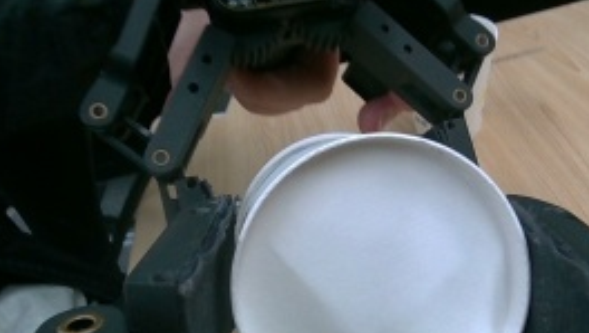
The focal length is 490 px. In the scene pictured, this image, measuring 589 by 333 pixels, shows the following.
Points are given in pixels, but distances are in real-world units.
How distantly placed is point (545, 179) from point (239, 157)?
0.250 meters

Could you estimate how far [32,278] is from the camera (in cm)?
35.2

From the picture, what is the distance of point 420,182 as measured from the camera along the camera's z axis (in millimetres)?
84

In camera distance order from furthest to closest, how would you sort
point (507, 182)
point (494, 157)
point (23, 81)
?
point (494, 157) → point (507, 182) → point (23, 81)

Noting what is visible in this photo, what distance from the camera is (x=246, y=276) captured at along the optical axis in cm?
8.5

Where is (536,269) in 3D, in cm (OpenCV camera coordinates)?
(4.2, 1.8, 8.1)

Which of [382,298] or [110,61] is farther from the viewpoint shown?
[110,61]

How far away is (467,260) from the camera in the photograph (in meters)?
0.084

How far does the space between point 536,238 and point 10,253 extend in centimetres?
35.1

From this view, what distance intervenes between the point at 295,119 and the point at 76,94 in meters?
0.208

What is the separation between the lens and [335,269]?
0.085 m

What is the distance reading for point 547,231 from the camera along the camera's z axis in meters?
0.080

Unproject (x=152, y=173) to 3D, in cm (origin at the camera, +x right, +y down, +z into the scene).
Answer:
(-4.2, 0.2, 14.8)

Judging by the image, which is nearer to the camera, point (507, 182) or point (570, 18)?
point (507, 182)

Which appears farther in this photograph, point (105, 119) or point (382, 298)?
point (105, 119)

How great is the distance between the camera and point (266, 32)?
16.5 cm

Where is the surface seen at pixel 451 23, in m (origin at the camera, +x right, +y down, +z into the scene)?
(0.056, -0.050, 0.171)

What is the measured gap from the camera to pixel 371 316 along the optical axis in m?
0.085

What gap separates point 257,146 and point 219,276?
0.367m

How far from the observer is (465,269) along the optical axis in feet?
0.276

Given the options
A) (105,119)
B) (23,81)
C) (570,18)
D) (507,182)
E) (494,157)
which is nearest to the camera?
(105,119)

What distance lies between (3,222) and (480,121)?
358 millimetres

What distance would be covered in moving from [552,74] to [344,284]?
1.384 feet
